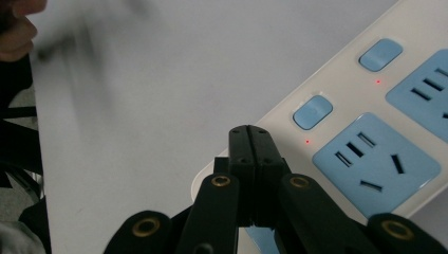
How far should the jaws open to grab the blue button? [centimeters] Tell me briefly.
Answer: roughly 1.1 centimetres
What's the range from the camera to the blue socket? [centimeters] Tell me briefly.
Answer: 9.5 centimetres.
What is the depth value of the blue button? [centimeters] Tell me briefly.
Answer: Estimated at 11.1 centimetres.
